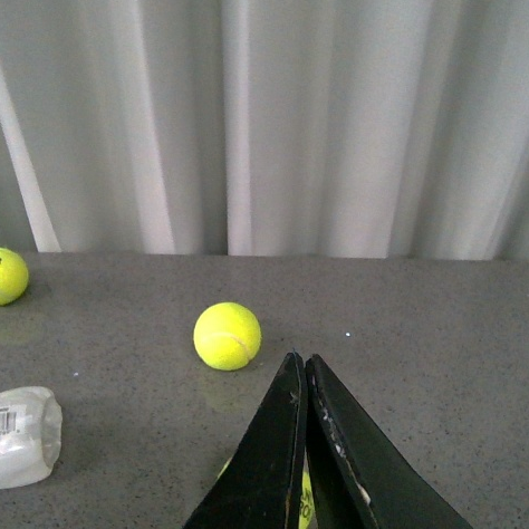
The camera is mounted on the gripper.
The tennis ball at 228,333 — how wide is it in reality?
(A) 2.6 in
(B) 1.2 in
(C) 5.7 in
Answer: A
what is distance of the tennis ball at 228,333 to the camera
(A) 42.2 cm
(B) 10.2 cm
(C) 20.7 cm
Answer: A
